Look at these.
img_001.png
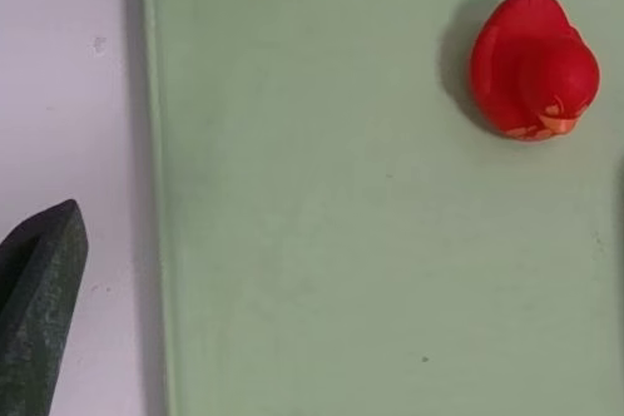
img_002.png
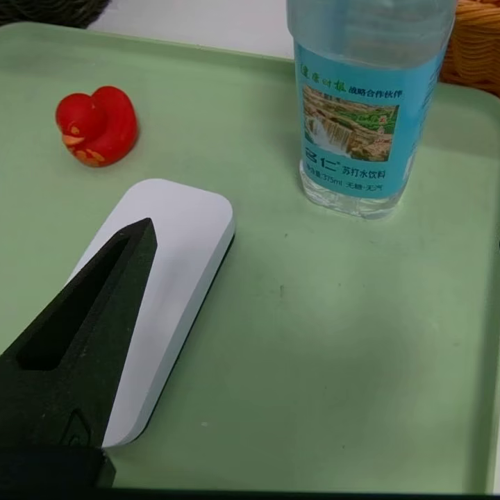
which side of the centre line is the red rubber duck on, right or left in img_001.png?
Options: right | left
right
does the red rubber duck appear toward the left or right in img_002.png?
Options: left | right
left
